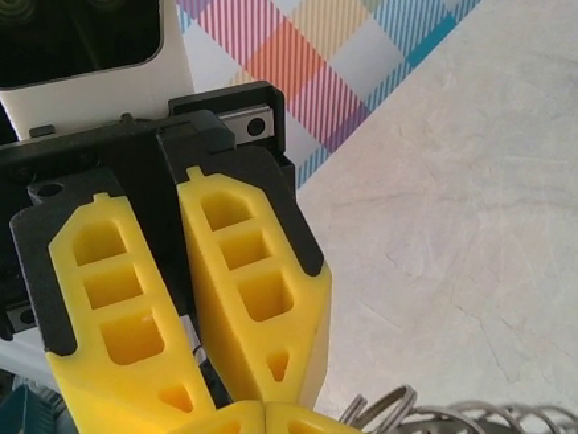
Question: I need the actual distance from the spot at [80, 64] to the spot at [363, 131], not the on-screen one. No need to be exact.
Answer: approx 63 cm

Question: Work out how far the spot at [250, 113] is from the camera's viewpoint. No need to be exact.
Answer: 16 cm.

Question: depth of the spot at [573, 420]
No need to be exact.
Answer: The spot at [573, 420] sits about 33 cm away.

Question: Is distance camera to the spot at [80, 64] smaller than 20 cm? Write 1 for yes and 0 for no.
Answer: 1

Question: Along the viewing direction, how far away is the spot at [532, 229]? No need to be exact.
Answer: It's 45 cm away.

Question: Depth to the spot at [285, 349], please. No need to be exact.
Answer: Somewhere near 10 cm.

